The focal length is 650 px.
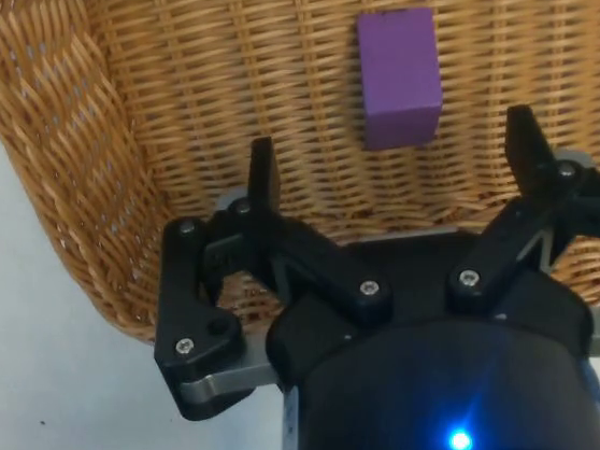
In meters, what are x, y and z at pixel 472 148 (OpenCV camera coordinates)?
(0.079, -0.035, 0.300)

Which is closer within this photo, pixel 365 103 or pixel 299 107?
pixel 365 103

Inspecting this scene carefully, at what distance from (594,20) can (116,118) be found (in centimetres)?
20.2

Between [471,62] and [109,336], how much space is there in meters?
0.258

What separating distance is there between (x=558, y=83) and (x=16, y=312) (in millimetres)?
316

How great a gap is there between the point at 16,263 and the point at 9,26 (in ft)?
0.555

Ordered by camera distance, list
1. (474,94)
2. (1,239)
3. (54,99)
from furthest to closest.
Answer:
1. (1,239)
2. (474,94)
3. (54,99)

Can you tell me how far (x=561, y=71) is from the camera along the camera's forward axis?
0.278 metres

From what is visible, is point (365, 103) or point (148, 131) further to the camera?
point (148, 131)

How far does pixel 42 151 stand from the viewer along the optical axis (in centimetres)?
25.6

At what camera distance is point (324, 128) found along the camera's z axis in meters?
0.294

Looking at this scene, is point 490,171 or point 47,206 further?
point 490,171

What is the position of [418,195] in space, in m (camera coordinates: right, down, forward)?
(0.057, -0.014, 0.314)

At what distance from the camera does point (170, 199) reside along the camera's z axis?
1.045 feet

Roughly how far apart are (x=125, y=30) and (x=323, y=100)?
87 mm

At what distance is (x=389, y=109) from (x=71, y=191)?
13.3 cm

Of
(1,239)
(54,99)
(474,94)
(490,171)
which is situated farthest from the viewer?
(1,239)

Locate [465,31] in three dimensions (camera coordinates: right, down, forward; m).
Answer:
(0.067, -0.078, 0.269)

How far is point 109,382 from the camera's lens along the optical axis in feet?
1.365

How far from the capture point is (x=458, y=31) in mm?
269

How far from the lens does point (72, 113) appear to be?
0.879 ft

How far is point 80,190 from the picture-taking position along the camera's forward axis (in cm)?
27.4

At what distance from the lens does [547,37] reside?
10.63 inches
